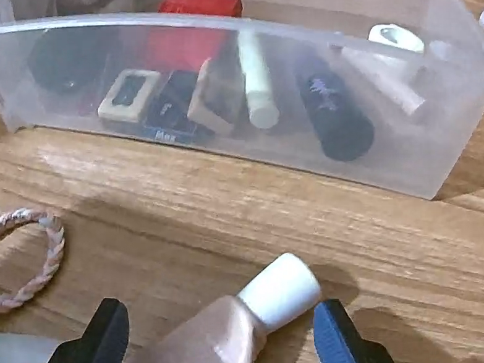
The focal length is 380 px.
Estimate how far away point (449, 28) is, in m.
0.16
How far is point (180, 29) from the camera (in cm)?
12.9
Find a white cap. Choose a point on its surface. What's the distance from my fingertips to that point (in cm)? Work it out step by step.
Where the fingertips would meet: at (222, 318), depth ≈ 12.9 cm
White cap: at (285, 289), depth ≈ 11.9 cm
Forward = object depth - fingertip depth = 11.9 - 12.9 = -1.0 cm
Right of the fingertips ≈ 2.0 cm
Down from the fingertips ≈ -1.2 cm
Straight-line distance = √(forward² + right² + down²) = √((-1.0)² + 2.0² + (-1.2)²) = 2.5 cm
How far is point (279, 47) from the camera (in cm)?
12.4
